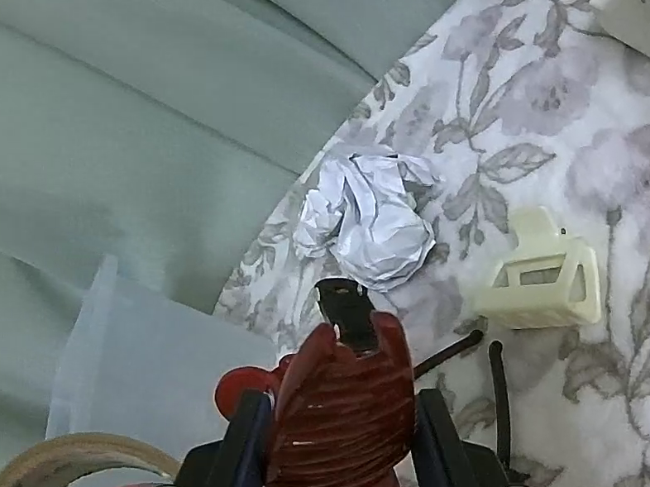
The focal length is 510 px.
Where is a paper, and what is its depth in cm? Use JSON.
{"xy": [359, 213], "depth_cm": 30.5}
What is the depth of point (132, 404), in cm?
30.6
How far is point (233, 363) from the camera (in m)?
0.401
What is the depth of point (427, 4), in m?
0.379
